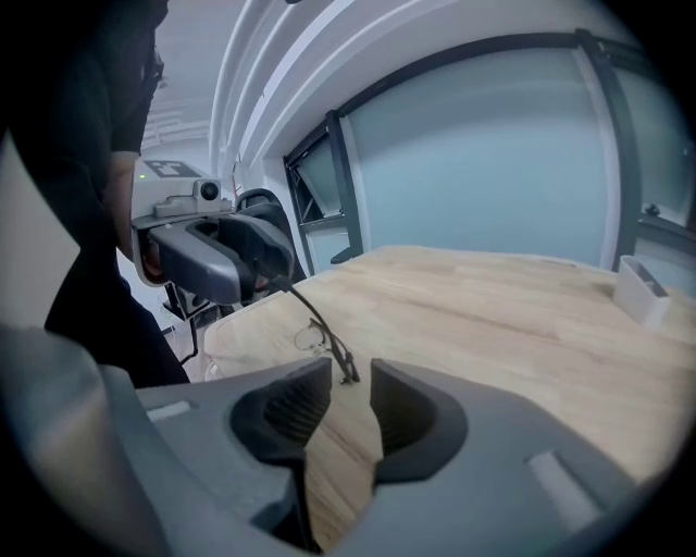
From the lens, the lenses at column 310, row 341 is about 25 centimetres away.
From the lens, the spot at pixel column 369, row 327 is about 26 centimetres away.
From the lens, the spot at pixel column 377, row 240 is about 133 centimetres away.
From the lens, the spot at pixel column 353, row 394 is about 16 centimetres away.
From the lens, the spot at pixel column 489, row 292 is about 27 centimetres away.
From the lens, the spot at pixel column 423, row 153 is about 80 centimetres away.
